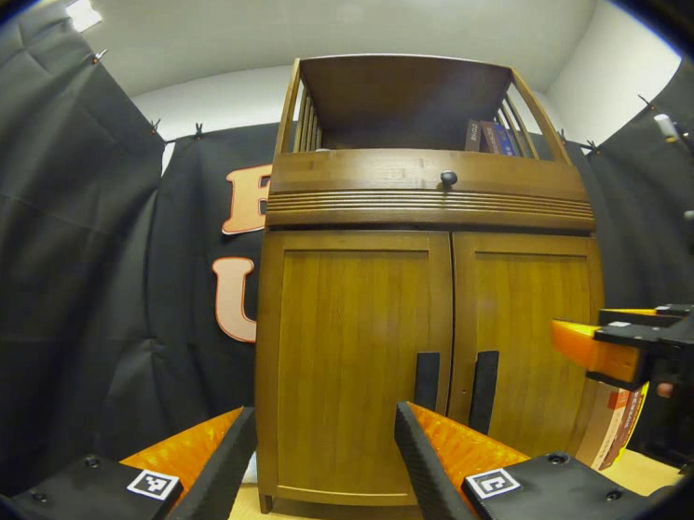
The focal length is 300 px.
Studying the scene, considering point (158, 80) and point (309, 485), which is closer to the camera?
point (309, 485)

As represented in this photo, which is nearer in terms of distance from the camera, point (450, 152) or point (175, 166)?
point (450, 152)

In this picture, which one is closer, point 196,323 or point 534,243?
point 534,243

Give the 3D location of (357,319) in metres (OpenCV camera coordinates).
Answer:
(0.015, 0.093, 0.404)

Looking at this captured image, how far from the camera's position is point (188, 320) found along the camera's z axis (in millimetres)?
951

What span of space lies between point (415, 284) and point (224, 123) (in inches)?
50.39

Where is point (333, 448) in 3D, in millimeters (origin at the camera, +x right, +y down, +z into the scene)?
(-13, 321, 363)

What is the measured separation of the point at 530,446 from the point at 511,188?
477mm

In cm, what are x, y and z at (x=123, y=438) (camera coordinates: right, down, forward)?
(-72.3, 66.4, 59.4)

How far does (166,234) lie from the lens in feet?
3.195

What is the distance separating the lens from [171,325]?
2.971 ft

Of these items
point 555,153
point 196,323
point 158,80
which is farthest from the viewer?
point 158,80

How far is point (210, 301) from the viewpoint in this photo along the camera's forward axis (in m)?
0.949

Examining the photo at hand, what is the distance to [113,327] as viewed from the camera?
2.323 feet

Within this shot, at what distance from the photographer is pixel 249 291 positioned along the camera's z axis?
90.9 cm

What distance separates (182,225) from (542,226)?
112.2cm

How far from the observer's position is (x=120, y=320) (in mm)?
745

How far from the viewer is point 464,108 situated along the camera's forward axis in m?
0.737

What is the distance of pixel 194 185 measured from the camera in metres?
1.059

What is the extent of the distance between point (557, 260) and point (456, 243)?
0.592 feet

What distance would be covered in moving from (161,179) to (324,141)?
2.350 ft

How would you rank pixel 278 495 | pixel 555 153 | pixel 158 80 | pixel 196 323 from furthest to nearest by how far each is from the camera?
pixel 158 80 > pixel 196 323 > pixel 555 153 > pixel 278 495

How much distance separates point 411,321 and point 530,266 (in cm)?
21.5
